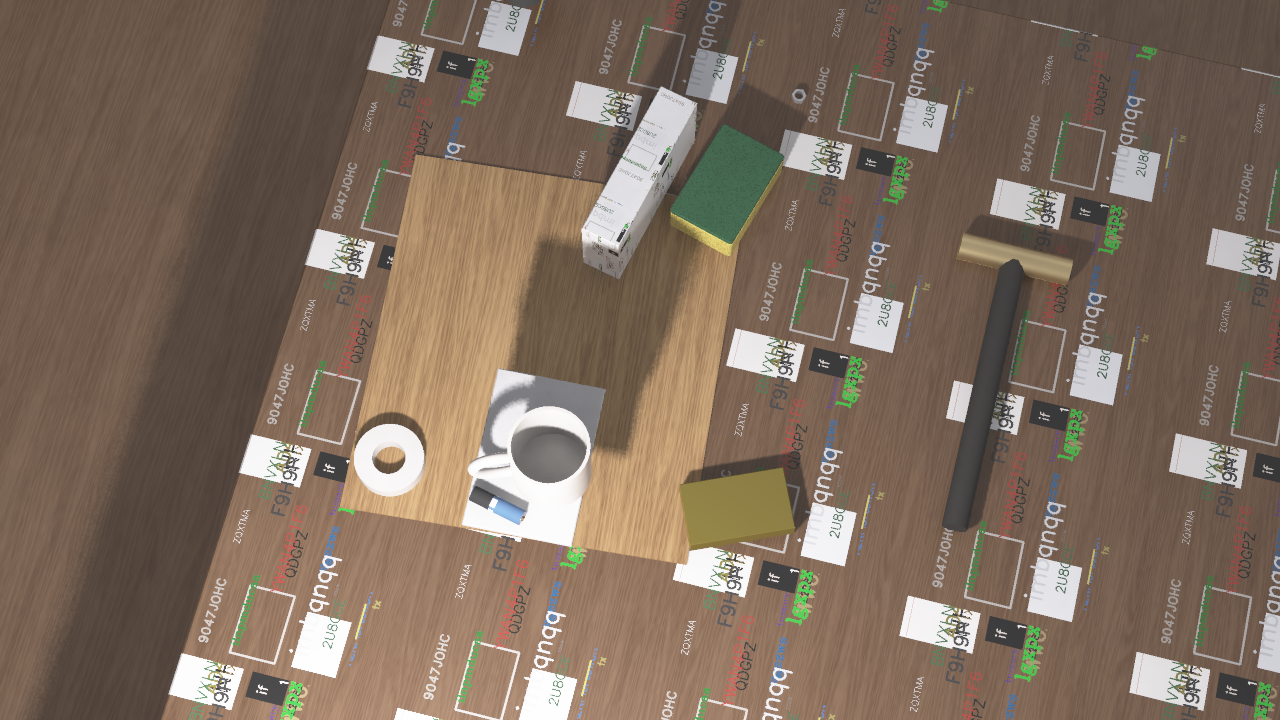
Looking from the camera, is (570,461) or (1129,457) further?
(1129,457)

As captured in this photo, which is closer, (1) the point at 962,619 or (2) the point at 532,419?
(2) the point at 532,419

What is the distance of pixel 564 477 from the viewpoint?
1.856 metres

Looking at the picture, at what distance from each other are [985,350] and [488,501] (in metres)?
0.524

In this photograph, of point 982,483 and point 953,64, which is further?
point 953,64

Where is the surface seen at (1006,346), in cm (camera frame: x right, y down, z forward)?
(35.5, -1.3, 203.9)

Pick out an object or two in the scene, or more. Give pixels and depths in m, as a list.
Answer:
- box (639, 182): 2.007 m
- hammer (992, 357): 2.030 m

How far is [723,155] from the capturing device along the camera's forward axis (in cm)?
207.3

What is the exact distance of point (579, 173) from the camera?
211.3 centimetres

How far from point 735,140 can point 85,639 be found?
1.101 meters

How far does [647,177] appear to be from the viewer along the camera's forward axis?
2.009 metres

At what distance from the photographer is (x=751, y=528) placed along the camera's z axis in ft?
6.481

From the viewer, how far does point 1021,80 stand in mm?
2146

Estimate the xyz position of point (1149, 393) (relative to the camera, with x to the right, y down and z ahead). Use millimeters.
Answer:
(496, 33, 2046)

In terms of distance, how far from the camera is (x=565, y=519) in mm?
1848

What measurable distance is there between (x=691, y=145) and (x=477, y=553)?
465mm

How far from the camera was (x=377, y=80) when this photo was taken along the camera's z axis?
2.143 meters

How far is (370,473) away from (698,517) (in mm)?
314
